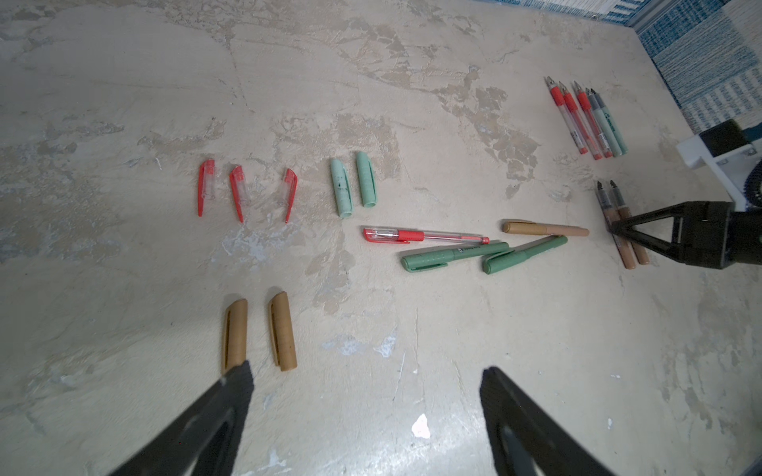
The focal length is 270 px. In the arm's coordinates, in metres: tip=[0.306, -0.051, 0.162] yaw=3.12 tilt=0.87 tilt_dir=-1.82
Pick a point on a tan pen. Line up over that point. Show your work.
Tan pen: at (512, 227)
Spot straight below the gripper: (318, 359)
Error right in the image ~ 0.220 m
Error up in the image ~ 0.131 m
Image right, in the arm's axes = (cos(yaw), sin(yaw)) = (cos(3.12), sin(3.12)) = (-1.000, 0.022)
Image up, in the arm's axes = (-sin(yaw), cos(yaw)) = (-0.022, -1.000)
Move = error right * image right + error up * image up = 0.220 * (-1.000, 0.022) + 0.131 * (-0.022, -1.000) = (-0.223, -0.126) m
New position = tip + move = (0.306, -0.051) + (-0.223, -0.126) = (0.083, -0.177) m
Length of the move = sqrt((-0.223)**2 + (-0.126)**2) = 0.256 m
Already lined up (within 0.02 m)? 0.256 >= 0.02, so no
